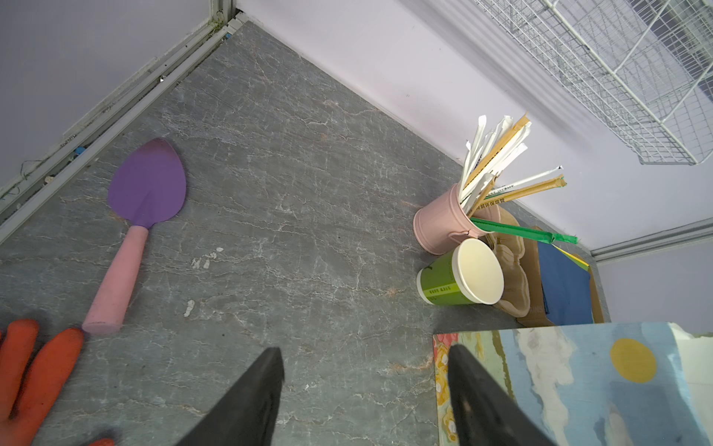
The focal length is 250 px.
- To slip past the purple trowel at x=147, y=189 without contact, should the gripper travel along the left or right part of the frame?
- right
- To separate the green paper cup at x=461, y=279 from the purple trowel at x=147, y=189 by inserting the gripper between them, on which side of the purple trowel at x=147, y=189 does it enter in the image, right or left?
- right
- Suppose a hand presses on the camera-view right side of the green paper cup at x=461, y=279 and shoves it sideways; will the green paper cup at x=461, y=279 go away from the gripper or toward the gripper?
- toward the gripper
